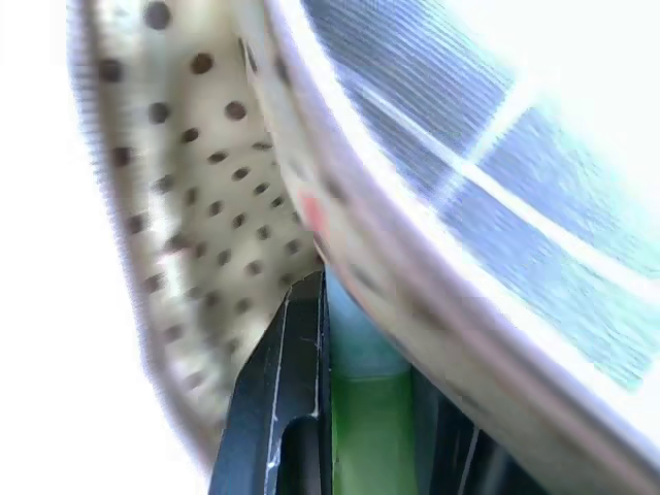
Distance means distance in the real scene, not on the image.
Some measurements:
Question: how far the point at column 132, row 432 from the point at column 267, row 359
Roughly is fine.
Answer: 8 cm

Question: Estimate the camera's range to the green marker @ column 369, row 423. Roughly is fine.
Answer: 8 cm

Question: is the camera less than 11 cm away from the point at column 399, row 410
Return a boolean.
Answer: true

Question: Could you check if the point at column 132, row 432 is closer to the camera than 6 cm? Return a boolean.
Answer: false

Question: More than 10 cm between the camera and the point at column 381, row 389? Return a boolean.
Answer: false

Question: So how far away from us is the point at column 274, row 322 in this picture? Roughly is fine.
Answer: 7 cm

Question: What's the depth of the point at column 255, row 376 in this frame? Roughly is fine.
Answer: 6 cm

